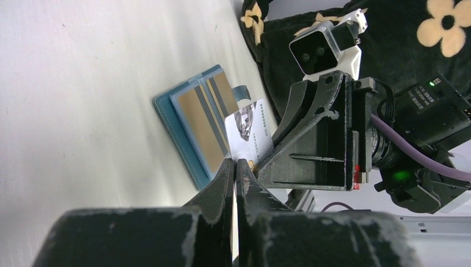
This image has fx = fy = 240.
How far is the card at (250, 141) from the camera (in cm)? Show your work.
Physical size ~ 4.0 cm
Edges: (244, 107), (255, 166)
Apparent size = sqrt((255 - 244)**2 + (166 - 107)**2) = 60 px
Distance from the camera = focal length * physical size / apparent size = 240 * 4.0 / 60 = 16.0 cm
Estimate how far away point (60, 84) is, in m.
0.143
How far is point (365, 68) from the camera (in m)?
0.468
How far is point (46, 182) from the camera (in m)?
0.126
